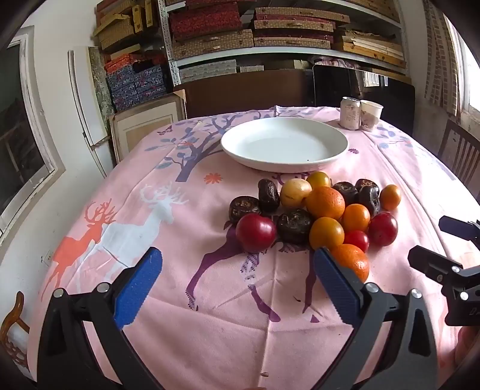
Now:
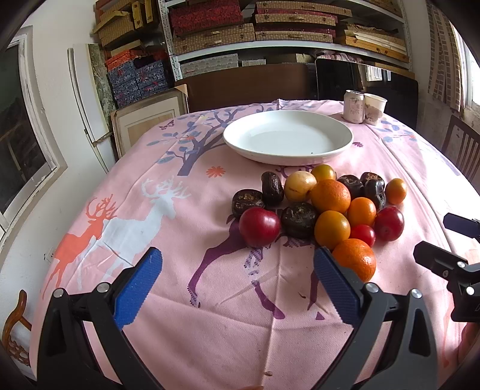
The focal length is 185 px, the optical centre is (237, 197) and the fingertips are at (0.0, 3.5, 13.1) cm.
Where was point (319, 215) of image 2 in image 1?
[314, 221]
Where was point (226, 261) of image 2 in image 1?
[223, 266]
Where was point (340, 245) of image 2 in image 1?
[334, 250]
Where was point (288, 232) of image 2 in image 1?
[284, 238]
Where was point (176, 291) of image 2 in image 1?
[174, 295]
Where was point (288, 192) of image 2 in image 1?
[284, 199]
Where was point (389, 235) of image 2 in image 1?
[383, 240]
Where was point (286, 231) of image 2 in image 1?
[281, 237]
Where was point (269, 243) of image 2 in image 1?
[265, 248]
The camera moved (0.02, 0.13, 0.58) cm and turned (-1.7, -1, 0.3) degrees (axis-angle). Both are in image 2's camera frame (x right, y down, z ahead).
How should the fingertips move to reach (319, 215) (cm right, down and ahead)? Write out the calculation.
Same point in image 1: (314, 221)
Lens distortion: small
Corrected for the turn = (314, 221) rotated by (1.7, 1, -0.3) degrees = (318, 215)
Shift in x = 318 - 319 = -1 px, too small to triangulate
Estimated depth ≈ 17.4 cm
Right of the camera ≈ 8.4 cm
Down from the camera ≈ 1.8 cm
Offset = (right, down, depth) - fingertips = (8.4, 1.8, 17.4) - (0.0, 3.5, 13.1) = (8.4, -1.7, 4.3) cm
Between the fingers? no
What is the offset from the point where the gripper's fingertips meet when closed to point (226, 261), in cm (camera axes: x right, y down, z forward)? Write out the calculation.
Same point in image 1: (223, 266)
Lens distortion: small
Corrected for the turn = (223, 266) rotated by (1.7, 1, -0.3) degrees = (227, 260)
Shift in x = 227 - 226 = 1 px, too small to triangulate
Estimated depth ≈ 18.1 cm
Right of the camera ≈ -1.1 cm
Down from the camera ≈ 6.5 cm
Offset = (right, down, depth) - fingertips = (-1.1, 6.5, 18.1) - (0.0, 3.5, 13.1) = (-1.1, 3.0, 5.0) cm
Between the fingers? no
